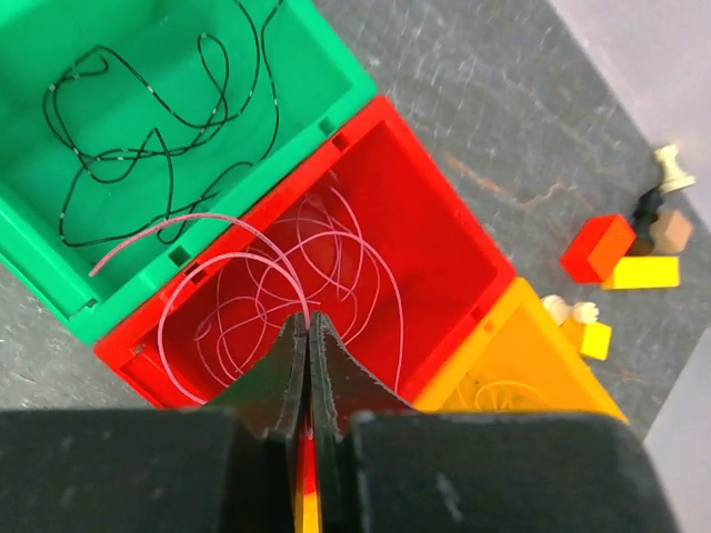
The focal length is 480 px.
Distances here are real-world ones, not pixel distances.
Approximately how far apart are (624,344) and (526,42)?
0.256 m

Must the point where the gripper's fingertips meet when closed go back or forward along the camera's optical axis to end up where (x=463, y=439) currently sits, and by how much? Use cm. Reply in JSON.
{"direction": "back", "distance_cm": 11.5}

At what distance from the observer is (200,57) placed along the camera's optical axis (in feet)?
0.878

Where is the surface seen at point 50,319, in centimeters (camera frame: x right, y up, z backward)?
(-15.9, -2.7, -23.5)

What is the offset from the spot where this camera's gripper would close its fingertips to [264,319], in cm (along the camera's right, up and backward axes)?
(-3.9, -1.3, -13.0)

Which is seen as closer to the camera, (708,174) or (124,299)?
(124,299)

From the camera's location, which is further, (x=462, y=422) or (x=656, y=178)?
(x=656, y=178)

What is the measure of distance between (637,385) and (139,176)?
0.416 meters

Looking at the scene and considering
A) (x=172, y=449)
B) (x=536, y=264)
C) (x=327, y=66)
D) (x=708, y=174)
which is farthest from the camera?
(x=708, y=174)

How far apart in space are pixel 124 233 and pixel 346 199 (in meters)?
0.128

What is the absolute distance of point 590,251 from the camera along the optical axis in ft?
1.221

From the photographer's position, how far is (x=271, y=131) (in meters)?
0.279

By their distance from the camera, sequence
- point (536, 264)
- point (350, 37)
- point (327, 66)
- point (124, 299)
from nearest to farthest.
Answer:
point (124, 299)
point (327, 66)
point (350, 37)
point (536, 264)

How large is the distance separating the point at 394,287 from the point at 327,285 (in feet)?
0.142

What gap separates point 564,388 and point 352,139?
0.629 ft

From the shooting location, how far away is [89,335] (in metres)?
0.206

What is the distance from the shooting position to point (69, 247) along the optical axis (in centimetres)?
23.0

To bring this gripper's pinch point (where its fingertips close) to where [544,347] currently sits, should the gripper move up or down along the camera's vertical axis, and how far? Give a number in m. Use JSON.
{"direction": "down", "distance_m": 0.027}

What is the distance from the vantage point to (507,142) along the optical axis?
370mm

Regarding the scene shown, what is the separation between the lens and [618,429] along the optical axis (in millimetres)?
35

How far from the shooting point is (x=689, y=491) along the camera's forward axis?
1.372 ft

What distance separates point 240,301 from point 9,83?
155mm

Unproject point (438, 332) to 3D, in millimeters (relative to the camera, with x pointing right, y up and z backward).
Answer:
(41, -33, -248)

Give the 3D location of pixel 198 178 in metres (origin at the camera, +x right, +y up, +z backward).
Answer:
(-0.090, 0.050, -0.266)

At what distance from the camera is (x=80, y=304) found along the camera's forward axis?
205 millimetres

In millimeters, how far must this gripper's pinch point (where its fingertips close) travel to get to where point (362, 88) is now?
129
